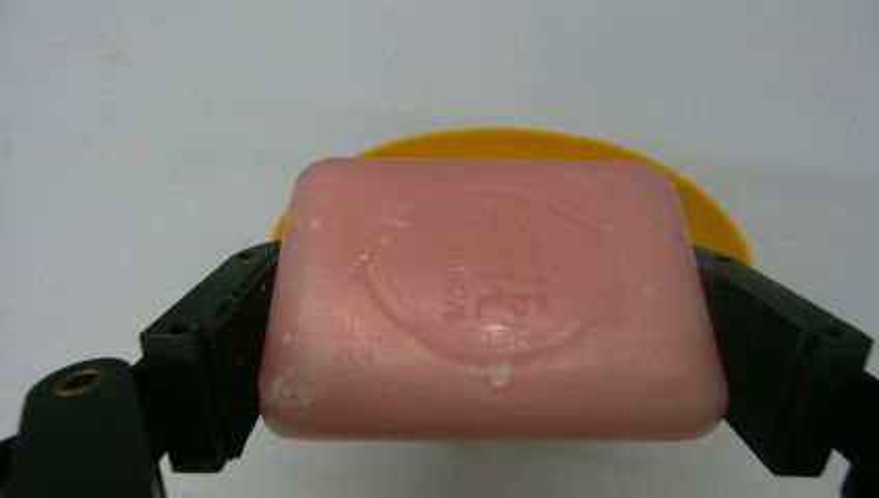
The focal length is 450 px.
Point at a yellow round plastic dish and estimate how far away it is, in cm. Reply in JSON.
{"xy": [471, 142], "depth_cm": 13.3}
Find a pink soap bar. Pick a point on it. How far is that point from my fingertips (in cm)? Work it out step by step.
Where the fingertips would meet: pixel (474, 283), depth ~ 11.2 cm
Pink soap bar: pixel (490, 312), depth ~ 7.4 cm
Forward = object depth - fingertip depth = 7.4 - 11.2 = -3.8 cm
Right of the fingertips ~ 0.0 cm
Down from the fingertips ~ 0.2 cm
Distance = sqrt(forward**2 + right**2 + down**2) = sqrt((-3.8)**2 + 0.0**2 + 0.2**2) = 3.8 cm
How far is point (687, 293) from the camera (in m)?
0.077
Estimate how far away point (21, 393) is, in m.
0.183
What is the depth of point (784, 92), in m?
0.186
